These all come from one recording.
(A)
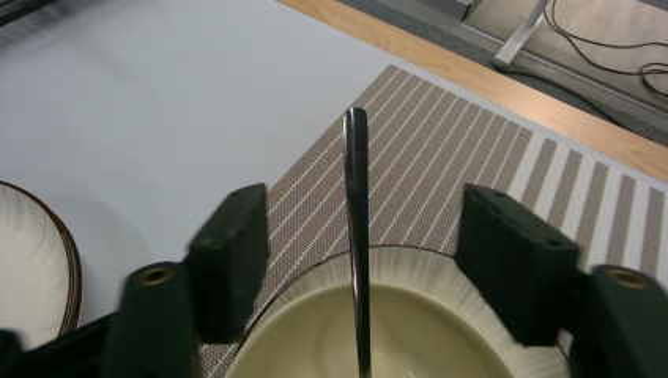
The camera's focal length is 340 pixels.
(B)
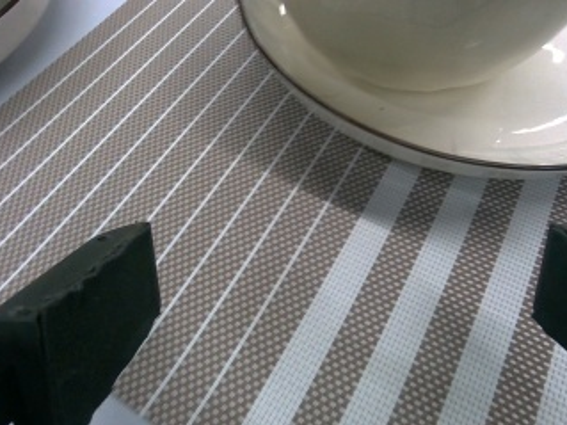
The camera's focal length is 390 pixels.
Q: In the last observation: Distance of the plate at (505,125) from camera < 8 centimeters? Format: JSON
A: {"estimate": false}
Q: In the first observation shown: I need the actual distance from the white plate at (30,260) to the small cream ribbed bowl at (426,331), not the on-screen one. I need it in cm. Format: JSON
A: {"estimate_cm": 22.3}
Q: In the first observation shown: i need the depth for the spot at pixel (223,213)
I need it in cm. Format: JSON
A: {"estimate_cm": 8.1}
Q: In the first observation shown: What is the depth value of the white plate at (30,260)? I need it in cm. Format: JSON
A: {"estimate_cm": 19.7}
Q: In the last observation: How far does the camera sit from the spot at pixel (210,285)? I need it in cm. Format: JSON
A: {"estimate_cm": 12.3}
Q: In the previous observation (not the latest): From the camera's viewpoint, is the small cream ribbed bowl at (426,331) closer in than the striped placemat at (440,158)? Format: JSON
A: {"estimate": true}
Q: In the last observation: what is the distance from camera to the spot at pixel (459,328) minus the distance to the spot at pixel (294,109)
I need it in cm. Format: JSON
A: {"estimate_cm": -4.4}
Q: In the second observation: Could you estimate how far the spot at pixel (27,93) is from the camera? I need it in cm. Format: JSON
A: {"estimate_cm": 16.9}
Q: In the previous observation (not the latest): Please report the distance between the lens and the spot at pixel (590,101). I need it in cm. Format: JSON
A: {"estimate_cm": 133.8}
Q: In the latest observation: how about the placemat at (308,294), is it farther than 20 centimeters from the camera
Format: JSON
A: {"estimate": false}
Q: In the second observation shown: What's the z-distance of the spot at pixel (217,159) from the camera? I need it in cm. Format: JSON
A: {"estimate_cm": 14.6}
